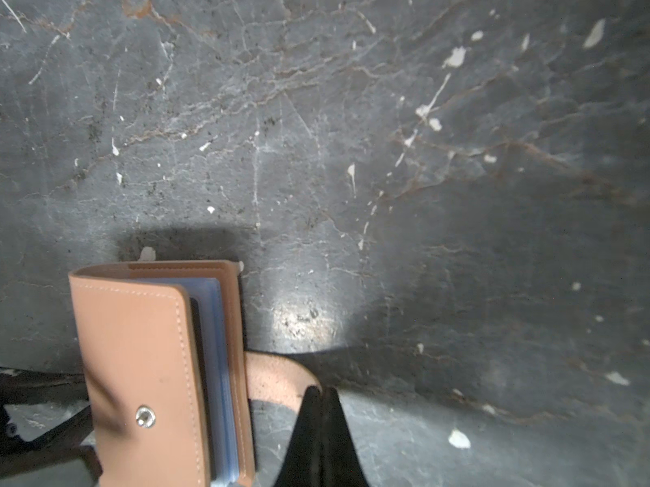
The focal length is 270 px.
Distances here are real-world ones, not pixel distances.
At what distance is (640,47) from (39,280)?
0.28 m

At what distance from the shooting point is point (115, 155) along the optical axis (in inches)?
5.31

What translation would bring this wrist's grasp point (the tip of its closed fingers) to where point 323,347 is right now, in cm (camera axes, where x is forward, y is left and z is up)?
(2.3, -0.1, 0.9)

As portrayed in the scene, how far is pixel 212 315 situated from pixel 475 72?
0.13 metres

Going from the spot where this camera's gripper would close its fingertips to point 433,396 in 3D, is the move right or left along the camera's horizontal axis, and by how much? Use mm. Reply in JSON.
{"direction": "right", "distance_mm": 45}

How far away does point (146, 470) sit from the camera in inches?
4.59

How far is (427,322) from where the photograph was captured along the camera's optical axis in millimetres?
105

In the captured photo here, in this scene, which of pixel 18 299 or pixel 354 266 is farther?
pixel 18 299

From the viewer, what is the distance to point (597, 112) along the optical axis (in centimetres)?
8.3

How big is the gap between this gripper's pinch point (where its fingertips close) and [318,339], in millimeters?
26

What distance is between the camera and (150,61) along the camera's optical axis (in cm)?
12.2

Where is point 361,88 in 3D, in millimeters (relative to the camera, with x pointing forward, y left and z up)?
(100, -13, 53)

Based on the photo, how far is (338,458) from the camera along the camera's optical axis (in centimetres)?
6.5

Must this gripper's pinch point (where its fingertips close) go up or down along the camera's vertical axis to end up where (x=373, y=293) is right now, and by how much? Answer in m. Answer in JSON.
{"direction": "up", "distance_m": 0.032}

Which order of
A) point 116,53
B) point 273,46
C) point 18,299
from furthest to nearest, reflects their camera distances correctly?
point 18,299, point 116,53, point 273,46

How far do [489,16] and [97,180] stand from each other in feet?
0.60

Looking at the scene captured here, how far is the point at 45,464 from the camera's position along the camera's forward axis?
9.6 cm

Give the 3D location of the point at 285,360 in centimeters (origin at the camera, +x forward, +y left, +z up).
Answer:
(12.2, 1.8, -4.9)

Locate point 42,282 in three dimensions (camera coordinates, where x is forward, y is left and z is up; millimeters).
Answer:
(163, 171, -22)

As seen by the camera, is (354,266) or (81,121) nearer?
(354,266)

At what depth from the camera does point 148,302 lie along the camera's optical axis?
100 mm

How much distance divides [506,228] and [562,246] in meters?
0.02

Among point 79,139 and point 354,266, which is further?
point 79,139

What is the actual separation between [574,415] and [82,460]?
0.586 feet

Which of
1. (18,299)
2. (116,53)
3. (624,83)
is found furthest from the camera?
(18,299)

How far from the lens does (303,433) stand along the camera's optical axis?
71mm

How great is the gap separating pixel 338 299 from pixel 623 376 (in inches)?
3.81
